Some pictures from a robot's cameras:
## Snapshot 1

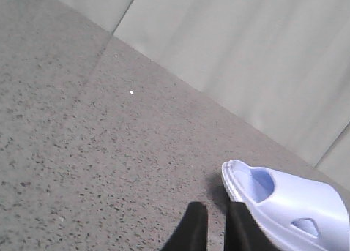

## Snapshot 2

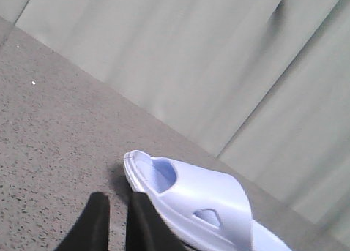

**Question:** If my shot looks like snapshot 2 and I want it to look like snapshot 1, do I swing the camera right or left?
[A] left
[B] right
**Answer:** A

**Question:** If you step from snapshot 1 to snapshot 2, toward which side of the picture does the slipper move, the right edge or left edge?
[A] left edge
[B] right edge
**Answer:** A

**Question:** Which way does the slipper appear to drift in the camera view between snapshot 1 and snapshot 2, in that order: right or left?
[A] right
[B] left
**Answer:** B

